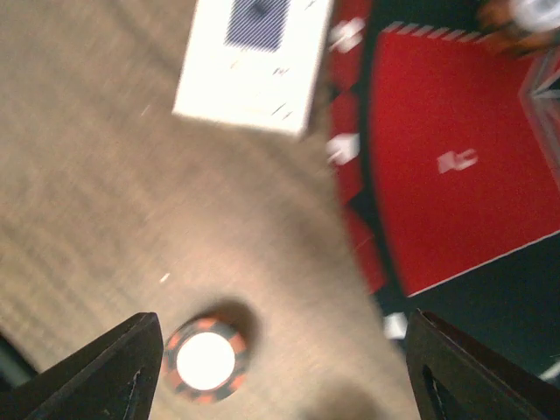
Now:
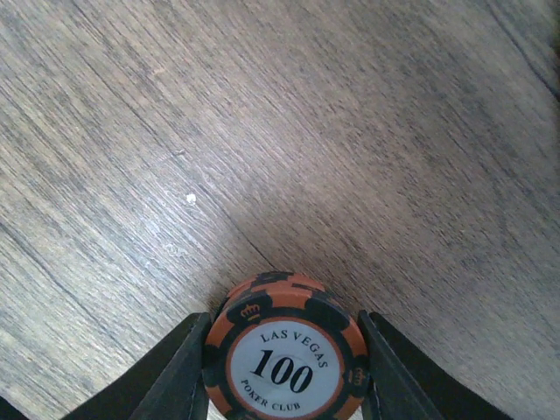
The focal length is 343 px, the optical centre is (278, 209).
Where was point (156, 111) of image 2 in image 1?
[147, 236]
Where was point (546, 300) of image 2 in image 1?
[354, 324]
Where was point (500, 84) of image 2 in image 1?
[310, 213]
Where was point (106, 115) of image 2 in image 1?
[123, 239]
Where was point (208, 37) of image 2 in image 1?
[170, 200]
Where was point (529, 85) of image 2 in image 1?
[324, 212]
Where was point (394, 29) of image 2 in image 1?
[255, 191]
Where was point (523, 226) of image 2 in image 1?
[334, 283]
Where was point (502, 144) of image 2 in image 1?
[316, 242]
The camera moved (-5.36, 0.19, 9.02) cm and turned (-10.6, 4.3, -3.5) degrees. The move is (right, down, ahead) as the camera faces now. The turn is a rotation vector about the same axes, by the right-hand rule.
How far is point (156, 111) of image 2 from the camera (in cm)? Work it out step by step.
In image 1: (147, 236)
Lens distortion: small
Corrected for the turn = (147, 236) rotated by (10.6, -4.3, 3.5) degrees = (116, 163)
Shift in y = 163 - 111 = 52 px
Pixels from centre = 163 - 209 = -46 px
Depth = (focal length · move down - pixels from centre · move ahead) / shift = (343 · 0.19 - (-46) · 9.02) / 52 = (65.17 - (-414.92)) / 52 = 480.09 / 52 = 9.2 cm
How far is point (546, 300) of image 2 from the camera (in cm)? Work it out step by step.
In image 1: (354, 324)
Lens distortion: small
Corrected for the turn = (354, 324) rotated by (10.6, -4.3, 3.5) degrees = (320, 259)
Shift in x = 320 - 546 = -226 px
Pixels from centre = 320 - 278 = 42 px
Depth = (focal length · move right - pixels from centre · move ahead) / shift = (343 · (-5.36) - 42 · 9.02) / (-226) = (-1838.48 - 378.84) / (-226) = -2217.32 / (-226) = 9.8 cm
